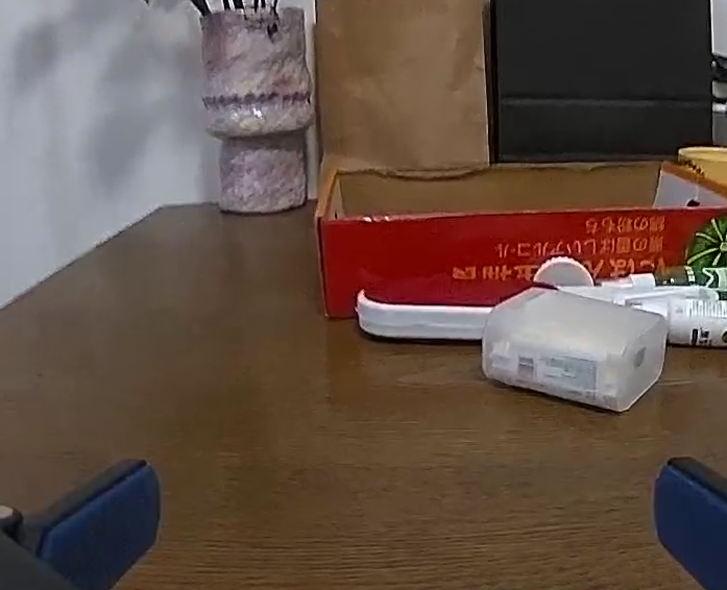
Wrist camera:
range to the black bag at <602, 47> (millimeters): 823
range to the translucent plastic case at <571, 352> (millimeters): 386
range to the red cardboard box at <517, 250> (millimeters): 527
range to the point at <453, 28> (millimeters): 881
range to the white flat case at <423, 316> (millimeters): 480
